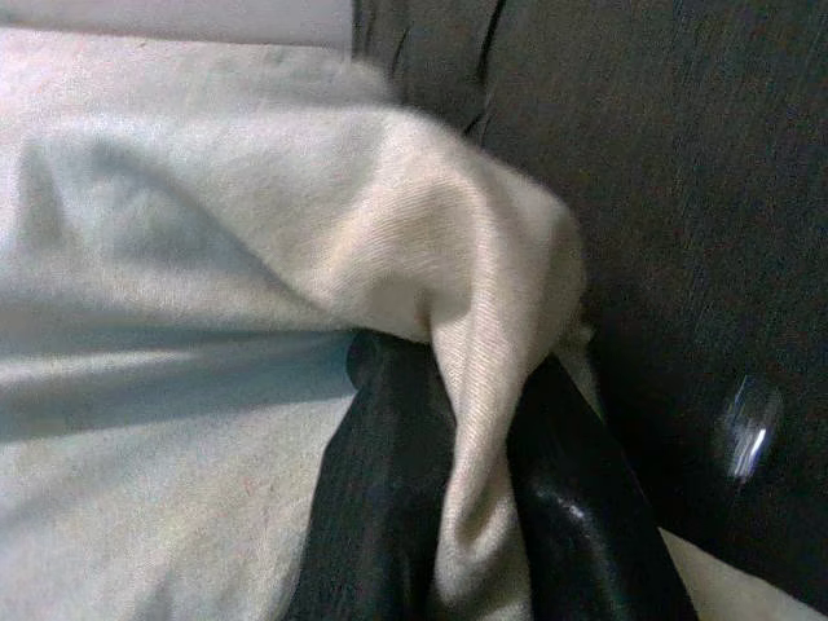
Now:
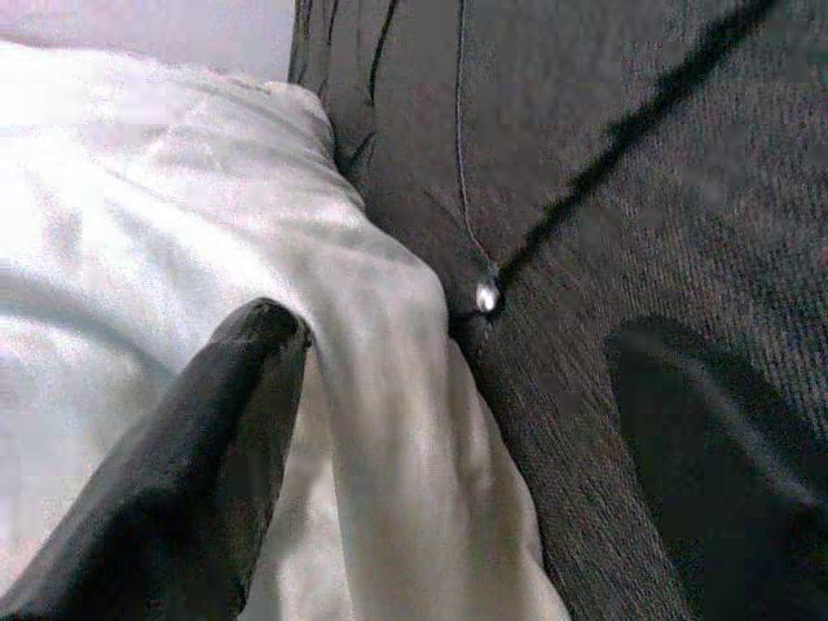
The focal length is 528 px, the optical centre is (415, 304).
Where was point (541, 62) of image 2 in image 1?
out of view
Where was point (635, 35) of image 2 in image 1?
out of view
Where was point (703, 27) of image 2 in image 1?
out of view
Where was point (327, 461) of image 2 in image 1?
out of view
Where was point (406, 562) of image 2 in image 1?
out of view
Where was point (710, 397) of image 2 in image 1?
on the gripper
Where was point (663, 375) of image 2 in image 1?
on the gripper
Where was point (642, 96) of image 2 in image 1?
out of view
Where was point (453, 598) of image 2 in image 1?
out of view
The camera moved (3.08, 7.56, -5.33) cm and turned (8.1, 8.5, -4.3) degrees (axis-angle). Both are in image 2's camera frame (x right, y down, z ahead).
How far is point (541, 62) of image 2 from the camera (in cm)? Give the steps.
In image 1: out of view, so can't triangulate
Depth by eye ~ 15.7 cm
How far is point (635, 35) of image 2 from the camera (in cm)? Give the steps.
In image 1: out of view, so can't triangulate
Depth by eye ~ 12.2 cm
